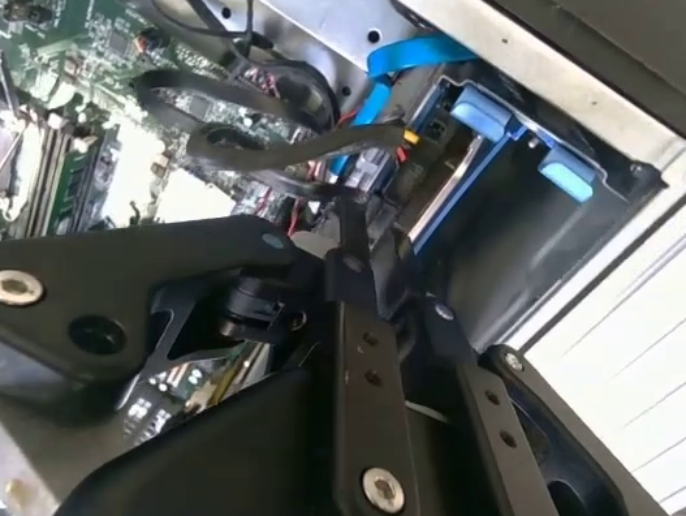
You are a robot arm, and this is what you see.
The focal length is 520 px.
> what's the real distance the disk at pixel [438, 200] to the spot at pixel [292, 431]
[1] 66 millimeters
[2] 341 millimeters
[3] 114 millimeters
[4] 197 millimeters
3
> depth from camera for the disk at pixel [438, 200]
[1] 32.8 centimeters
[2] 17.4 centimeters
2
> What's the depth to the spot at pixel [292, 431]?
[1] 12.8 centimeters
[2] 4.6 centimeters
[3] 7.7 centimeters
3
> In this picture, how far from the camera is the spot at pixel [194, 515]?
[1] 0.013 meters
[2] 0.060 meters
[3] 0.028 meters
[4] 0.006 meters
2
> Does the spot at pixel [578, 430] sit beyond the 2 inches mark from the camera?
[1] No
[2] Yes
2
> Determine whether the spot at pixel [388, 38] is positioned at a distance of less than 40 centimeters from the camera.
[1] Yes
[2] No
1
